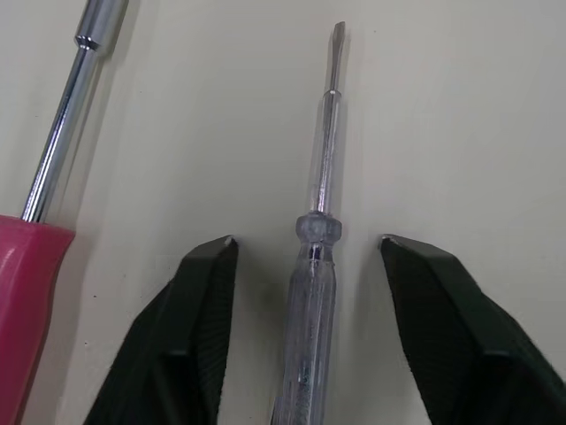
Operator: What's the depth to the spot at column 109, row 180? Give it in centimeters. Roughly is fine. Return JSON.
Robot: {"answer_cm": 10}
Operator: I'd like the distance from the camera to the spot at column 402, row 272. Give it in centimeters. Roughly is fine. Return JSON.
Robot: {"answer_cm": 9}
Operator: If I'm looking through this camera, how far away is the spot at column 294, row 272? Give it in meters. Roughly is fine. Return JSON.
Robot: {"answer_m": 0.10}
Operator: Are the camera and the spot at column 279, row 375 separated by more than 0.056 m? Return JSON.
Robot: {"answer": true}
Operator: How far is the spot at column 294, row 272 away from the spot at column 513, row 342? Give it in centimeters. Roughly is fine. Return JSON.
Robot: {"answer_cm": 5}
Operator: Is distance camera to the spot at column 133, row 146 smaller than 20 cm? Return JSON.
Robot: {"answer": true}
